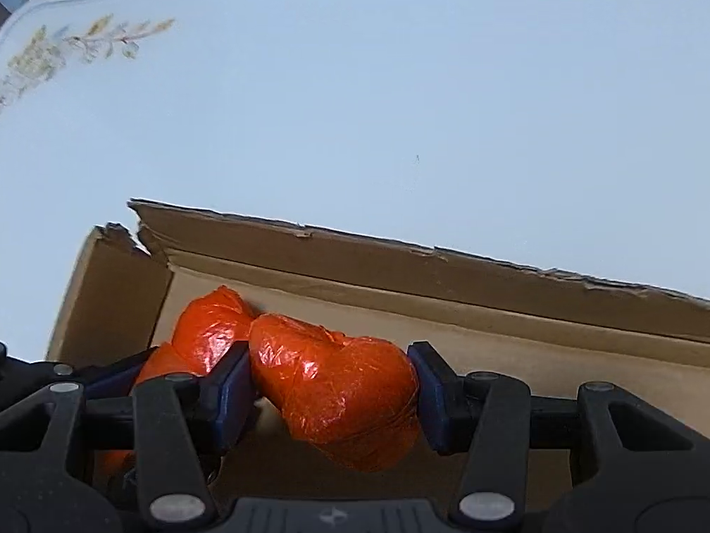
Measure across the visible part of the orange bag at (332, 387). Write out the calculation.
Actual span ~ 2.9 cm
Edges: (319, 447), (345, 335)
Apparent span = sqrt((345 - 319)**2 + (447 - 335)**2) = 115 px
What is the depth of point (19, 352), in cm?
23.0
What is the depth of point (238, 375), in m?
0.114
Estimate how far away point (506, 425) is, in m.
0.080
